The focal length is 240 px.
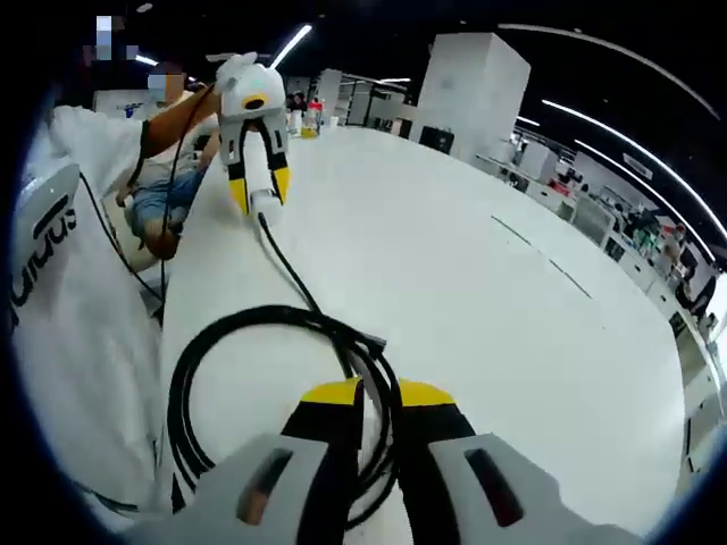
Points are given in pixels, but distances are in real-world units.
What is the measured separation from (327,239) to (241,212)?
0.484ft

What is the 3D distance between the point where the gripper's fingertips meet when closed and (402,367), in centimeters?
4.4

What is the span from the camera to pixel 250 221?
11.26 inches

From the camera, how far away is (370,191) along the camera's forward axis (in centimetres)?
45.2

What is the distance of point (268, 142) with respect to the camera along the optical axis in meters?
0.25

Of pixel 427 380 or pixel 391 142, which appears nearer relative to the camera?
pixel 427 380

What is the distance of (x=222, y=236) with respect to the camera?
9.84 inches

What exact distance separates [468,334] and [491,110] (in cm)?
342.5

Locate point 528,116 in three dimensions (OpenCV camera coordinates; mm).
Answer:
(3922, -4152, 4206)

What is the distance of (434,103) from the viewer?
2.71 meters

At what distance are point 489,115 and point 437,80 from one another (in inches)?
36.76

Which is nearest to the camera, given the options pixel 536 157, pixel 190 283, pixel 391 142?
pixel 190 283

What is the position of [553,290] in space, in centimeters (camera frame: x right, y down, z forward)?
(28.0, 2.1, 30.4)

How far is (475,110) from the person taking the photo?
227.8cm

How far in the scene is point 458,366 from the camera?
0.18m

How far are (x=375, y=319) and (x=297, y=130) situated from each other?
100.9cm

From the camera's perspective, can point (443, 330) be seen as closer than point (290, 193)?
Yes

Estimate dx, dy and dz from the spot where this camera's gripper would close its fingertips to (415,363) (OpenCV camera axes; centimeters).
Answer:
(1.8, 1.1, 4.6)

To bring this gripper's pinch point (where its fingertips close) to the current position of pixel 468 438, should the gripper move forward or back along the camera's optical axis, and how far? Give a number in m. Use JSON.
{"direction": "back", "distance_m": 0.071}

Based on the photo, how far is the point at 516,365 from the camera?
0.605ft

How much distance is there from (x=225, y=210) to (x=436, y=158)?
3.460ft

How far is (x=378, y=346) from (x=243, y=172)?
10.12 inches

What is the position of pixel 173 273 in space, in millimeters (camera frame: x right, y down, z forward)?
(-216, -4, 186)

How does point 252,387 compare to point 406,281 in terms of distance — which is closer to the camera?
point 252,387

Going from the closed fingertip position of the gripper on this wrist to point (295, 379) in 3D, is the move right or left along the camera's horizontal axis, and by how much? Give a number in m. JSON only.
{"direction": "left", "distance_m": 0.066}

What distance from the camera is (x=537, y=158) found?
183.8 cm

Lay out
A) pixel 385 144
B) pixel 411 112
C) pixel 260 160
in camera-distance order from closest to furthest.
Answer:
pixel 260 160 → pixel 385 144 → pixel 411 112
